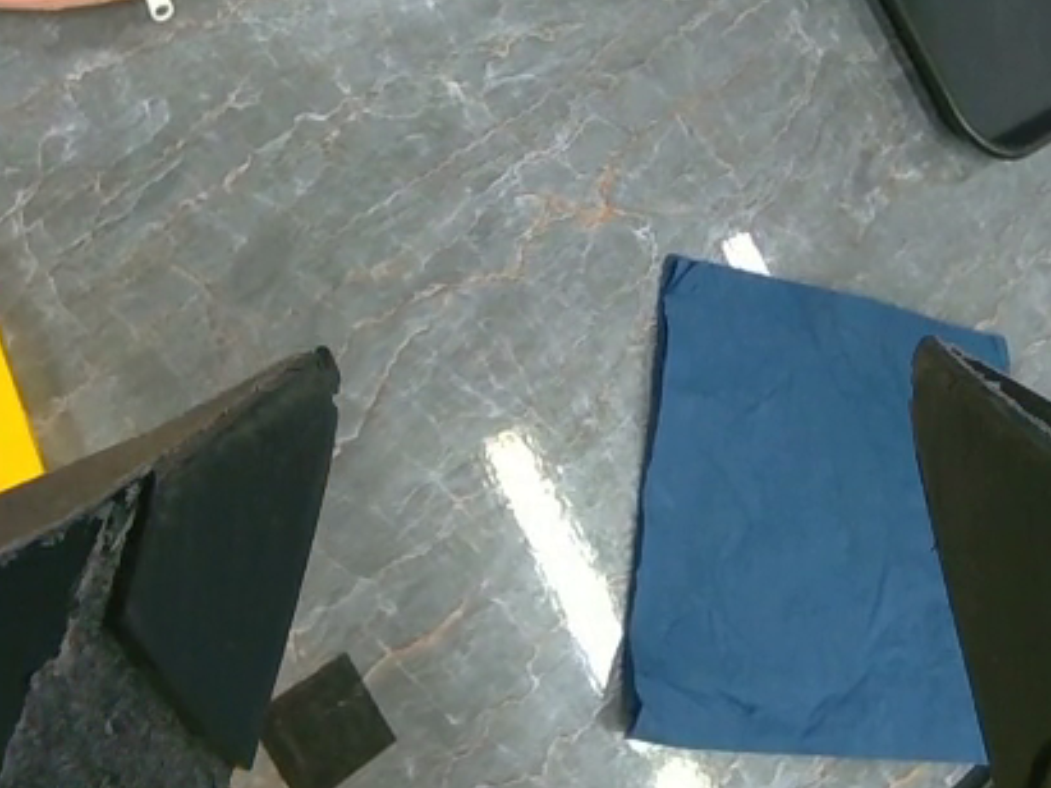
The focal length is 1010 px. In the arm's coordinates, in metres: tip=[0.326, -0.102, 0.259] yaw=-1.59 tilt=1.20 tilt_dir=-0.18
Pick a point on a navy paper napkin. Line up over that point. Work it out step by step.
Navy paper napkin: at (788, 615)
Going straight down, the gripper lands at: (370, 476)
Error right in the image ≈ 0.179 m
Error up in the image ≈ -0.054 m
Image right, in the arm's axes = (cos(yaw), sin(yaw)) = (cos(-1.59), sin(-1.59)) = (-0.019, -1.000)
Image up, in the arm's axes = (-sin(yaw), cos(yaw)) = (1.000, -0.019)
Move = error right · image right + error up · image up = 0.179 · (-0.019, -1.000) + (-0.054) · (1.000, -0.019) = (-0.057, -0.178) m
New position = tip + move = (0.326, -0.102) + (-0.057, -0.178) = (0.269, -0.280) m
Distance to move = √((-0.057)² + (-0.178)²) = 0.187 m
Lined up to begin with (within 0.02 m)? 0.187 ≥ 0.02, so no
